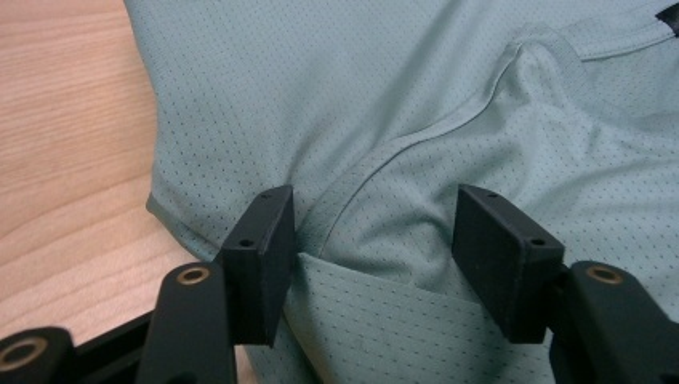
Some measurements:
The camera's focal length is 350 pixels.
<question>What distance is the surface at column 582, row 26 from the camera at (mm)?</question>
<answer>165</answer>
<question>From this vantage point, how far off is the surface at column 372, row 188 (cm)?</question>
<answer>10.3</answer>
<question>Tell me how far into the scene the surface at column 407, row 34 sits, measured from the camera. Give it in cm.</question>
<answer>14.7</answer>
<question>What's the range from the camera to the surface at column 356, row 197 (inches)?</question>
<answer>4.0</answer>
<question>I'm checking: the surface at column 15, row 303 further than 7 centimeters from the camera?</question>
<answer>Yes</answer>
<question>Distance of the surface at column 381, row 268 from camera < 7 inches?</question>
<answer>Yes</answer>
